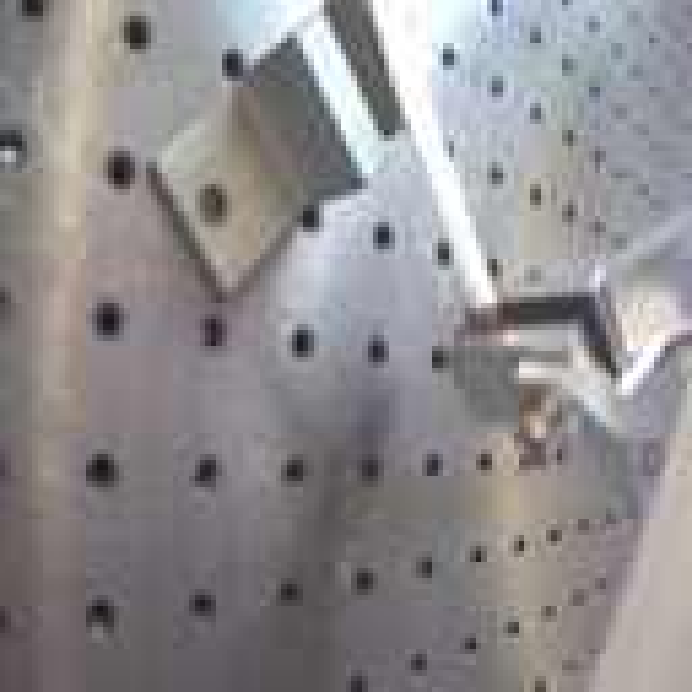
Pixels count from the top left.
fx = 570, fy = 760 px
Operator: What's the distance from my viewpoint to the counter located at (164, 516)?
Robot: Maybe 4.7in.
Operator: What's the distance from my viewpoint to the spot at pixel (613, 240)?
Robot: Maybe 9.5in.
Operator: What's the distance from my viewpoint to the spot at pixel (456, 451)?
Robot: Maybe 6.9in.
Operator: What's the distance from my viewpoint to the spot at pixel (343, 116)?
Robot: Maybe 4.5in.
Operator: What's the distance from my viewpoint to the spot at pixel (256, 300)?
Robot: Maybe 5.2in.
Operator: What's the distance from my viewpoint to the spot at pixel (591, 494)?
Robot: Maybe 9.1in.
